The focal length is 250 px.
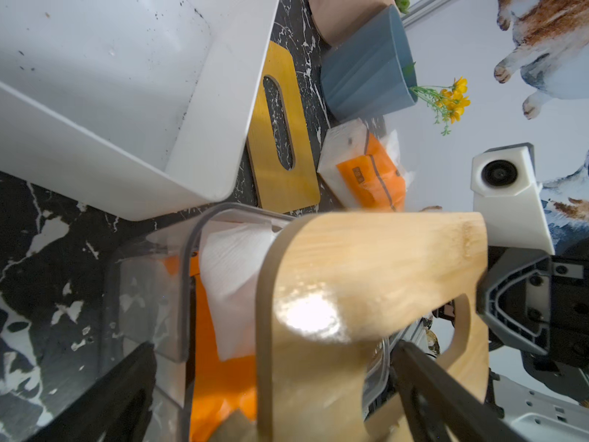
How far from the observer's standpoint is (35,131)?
7.7 cm

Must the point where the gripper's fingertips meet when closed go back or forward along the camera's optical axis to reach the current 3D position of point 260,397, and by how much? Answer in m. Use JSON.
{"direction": "back", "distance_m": 0.030}

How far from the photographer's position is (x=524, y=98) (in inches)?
22.65

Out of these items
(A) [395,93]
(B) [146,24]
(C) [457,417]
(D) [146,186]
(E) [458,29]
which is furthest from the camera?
(E) [458,29]

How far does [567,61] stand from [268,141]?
67.5cm

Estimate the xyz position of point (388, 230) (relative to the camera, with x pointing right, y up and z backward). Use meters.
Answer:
(0.035, -0.003, -0.095)

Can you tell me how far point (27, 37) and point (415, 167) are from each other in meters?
0.757

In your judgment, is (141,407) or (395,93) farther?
(395,93)

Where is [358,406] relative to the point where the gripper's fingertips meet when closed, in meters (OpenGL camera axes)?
(0.027, -0.010, 0.010)

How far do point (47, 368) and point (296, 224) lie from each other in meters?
0.157

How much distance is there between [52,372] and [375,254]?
0.172m

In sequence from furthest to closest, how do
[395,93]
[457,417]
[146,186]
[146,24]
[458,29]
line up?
[458,29]
[395,93]
[146,24]
[146,186]
[457,417]

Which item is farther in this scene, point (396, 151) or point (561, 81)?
point (561, 81)

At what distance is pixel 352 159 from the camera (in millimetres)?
339

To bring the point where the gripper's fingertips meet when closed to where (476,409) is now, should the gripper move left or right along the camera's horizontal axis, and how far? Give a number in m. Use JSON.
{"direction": "right", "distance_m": 0.053}

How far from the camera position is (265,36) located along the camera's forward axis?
155 mm

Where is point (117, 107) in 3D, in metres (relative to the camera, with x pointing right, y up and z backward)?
(-0.123, 0.074, -0.161)

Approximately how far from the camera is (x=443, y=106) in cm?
42.8

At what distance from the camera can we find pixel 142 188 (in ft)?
0.346

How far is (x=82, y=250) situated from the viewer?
0.454 ft

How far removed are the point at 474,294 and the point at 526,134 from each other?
61.5cm

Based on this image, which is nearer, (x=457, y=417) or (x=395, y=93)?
(x=457, y=417)

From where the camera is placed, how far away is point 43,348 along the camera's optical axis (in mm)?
121

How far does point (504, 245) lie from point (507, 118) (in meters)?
0.528

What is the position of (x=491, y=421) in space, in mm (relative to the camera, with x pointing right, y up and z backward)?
(48, -46, -65)

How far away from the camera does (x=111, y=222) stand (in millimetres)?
152

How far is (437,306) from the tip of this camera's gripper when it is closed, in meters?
0.079
